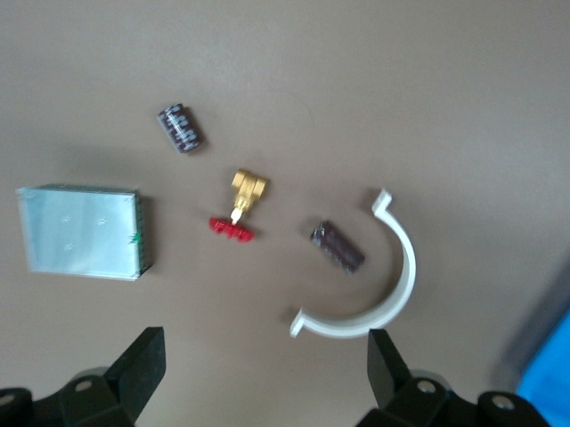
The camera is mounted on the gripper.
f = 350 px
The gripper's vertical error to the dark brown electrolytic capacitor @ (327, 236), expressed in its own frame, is 2.1 cm up.
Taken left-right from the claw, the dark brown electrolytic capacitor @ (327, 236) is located 5.4 cm to the right.
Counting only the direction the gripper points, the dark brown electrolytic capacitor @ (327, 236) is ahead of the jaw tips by 22.8 cm.
